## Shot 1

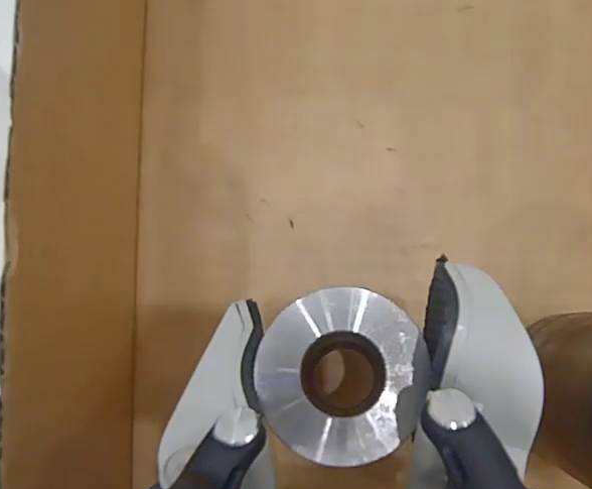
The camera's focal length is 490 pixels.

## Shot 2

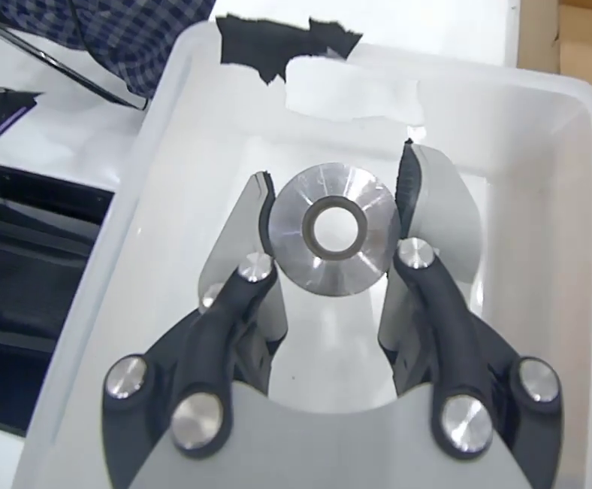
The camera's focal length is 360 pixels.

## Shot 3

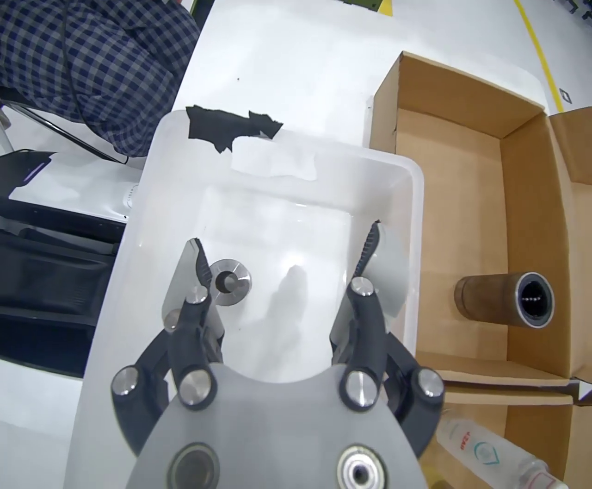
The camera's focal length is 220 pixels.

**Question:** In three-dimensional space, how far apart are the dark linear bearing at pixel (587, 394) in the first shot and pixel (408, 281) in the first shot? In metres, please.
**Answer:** 0.071 m.

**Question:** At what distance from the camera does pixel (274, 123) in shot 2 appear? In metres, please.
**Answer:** 0.235 m.

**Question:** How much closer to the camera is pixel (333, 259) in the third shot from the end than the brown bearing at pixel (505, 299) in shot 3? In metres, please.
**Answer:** 0.029 m.

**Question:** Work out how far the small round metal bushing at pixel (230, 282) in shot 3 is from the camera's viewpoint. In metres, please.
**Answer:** 0.182 m.

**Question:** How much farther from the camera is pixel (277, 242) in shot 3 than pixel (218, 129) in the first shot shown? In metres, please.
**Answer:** 0.073 m.

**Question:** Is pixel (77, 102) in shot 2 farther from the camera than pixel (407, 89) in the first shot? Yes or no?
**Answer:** Yes.

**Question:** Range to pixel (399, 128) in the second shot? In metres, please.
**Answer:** 0.199 m.

